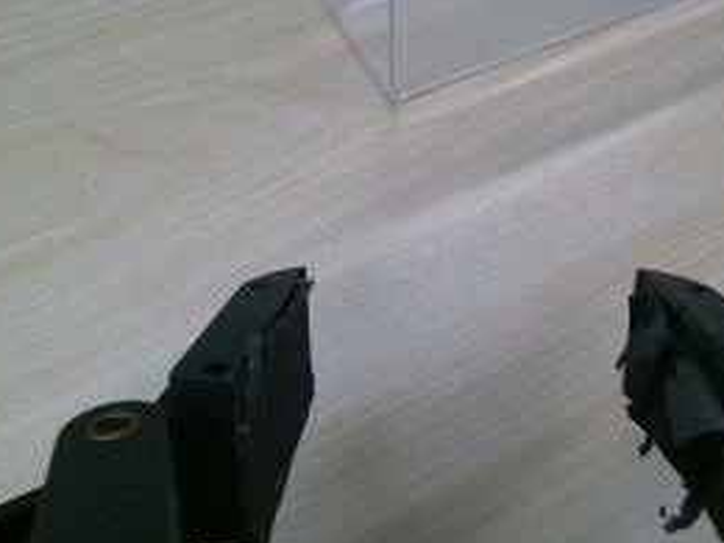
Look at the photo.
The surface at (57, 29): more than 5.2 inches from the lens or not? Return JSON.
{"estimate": true}

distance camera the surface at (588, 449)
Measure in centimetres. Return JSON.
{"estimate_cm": 12}

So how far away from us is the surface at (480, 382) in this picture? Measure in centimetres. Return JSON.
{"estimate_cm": 13}

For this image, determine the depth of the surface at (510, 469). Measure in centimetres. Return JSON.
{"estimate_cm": 12}

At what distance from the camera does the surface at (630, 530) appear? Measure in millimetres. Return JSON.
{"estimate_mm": 110}

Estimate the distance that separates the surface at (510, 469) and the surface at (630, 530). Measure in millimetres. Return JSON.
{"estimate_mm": 25}

